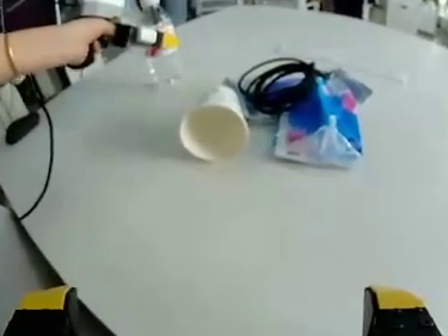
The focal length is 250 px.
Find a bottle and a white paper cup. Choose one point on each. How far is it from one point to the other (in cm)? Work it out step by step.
Bottle: at (164, 72), depth ≈ 42.2 cm
White paper cup: at (212, 130), depth ≈ 26.9 cm
Offset across the image ≈ 16.9 cm
Depth offset = 42.2 - 26.9 = 15.3 cm
Distance = √(offset across the image² + depth offset²) = √(16.9² + 15.3²) = 22.8 cm
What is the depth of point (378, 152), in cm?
26.3
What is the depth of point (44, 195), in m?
0.287
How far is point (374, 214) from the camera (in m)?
0.210
